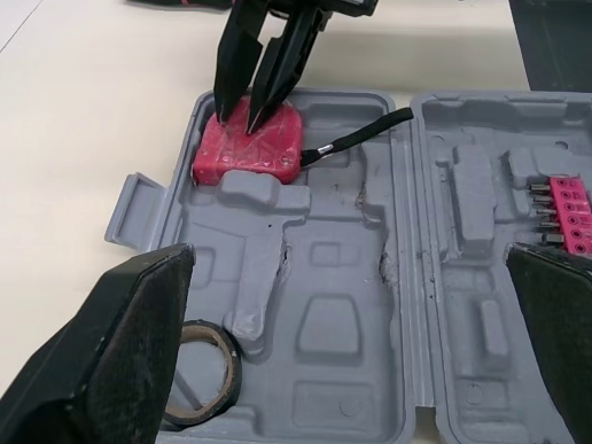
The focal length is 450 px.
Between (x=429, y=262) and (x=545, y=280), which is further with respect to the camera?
(x=429, y=262)

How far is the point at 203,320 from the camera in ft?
0.672

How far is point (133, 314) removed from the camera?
0.069m

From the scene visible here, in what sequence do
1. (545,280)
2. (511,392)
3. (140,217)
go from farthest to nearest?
(140,217) > (511,392) > (545,280)

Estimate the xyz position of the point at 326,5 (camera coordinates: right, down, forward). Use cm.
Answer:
(1.5, -10.7, 22.0)

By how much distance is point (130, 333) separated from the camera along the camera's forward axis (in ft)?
0.222

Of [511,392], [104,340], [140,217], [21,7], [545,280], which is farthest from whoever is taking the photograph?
[21,7]

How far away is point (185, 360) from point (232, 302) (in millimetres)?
32

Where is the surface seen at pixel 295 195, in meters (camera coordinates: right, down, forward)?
(0.000, -0.014, 0.235)

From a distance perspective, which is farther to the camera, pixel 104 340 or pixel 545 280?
pixel 545 280

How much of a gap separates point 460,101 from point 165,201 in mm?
171

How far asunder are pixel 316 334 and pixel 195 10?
296 millimetres

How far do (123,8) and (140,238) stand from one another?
0.859 feet

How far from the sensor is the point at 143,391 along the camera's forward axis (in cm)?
7.3

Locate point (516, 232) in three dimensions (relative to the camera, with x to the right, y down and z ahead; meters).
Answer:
(0.108, 0.005, 0.218)

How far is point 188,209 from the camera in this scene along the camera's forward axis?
0.779ft

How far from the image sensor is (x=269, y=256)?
8.39 inches

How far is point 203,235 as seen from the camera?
0.229 metres

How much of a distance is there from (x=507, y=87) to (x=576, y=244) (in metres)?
0.135

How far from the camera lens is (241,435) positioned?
16.8 centimetres

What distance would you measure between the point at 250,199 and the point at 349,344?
87 millimetres

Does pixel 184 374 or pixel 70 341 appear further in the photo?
pixel 184 374

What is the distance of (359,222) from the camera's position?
23.2 cm
